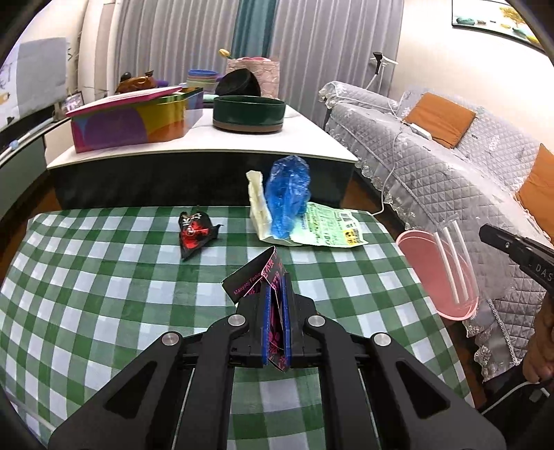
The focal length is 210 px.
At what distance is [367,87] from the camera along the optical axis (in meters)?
1.718

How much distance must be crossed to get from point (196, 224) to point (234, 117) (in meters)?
0.197

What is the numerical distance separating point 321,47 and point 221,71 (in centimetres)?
99.6

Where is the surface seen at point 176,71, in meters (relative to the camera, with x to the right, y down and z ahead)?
(-0.948, -1.447, 1.438)

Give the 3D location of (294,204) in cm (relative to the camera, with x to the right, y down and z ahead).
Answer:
(2.3, -2.8, 28.8)

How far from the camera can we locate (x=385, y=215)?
0.989 metres

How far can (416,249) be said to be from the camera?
44.8cm

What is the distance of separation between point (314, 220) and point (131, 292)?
0.272 m

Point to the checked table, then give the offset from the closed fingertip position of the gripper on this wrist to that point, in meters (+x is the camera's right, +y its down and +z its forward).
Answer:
(104,277), offset (-0.219, 0.031, 0.068)

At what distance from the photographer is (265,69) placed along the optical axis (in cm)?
64.7

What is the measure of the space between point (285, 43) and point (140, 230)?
211.5 cm

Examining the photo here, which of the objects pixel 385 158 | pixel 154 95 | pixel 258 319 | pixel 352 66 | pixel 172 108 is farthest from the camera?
pixel 352 66

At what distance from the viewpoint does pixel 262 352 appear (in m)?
0.061

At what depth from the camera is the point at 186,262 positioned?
9.69 inches

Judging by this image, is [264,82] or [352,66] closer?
[264,82]

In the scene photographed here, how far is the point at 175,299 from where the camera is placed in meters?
0.204

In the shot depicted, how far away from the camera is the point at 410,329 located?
0.204 m

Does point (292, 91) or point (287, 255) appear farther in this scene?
point (292, 91)

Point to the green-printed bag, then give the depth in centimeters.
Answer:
[329,232], 31.5 centimeters

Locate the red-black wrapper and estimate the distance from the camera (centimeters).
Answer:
(194, 235), 26.1 centimeters

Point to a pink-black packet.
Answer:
(263, 277)
